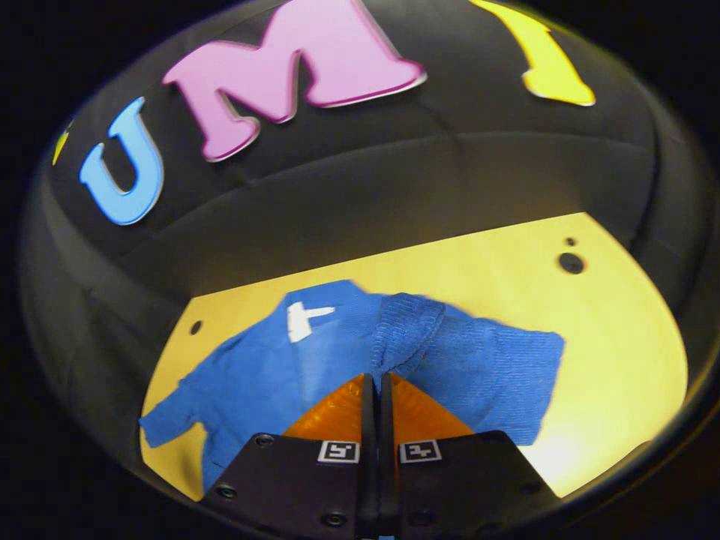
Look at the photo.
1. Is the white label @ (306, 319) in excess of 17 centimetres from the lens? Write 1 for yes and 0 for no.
1
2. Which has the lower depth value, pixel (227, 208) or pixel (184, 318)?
pixel (227, 208)
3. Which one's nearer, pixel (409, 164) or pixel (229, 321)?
pixel (409, 164)
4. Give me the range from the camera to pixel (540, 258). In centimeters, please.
32.1 centimetres
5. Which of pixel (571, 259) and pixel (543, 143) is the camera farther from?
pixel (571, 259)
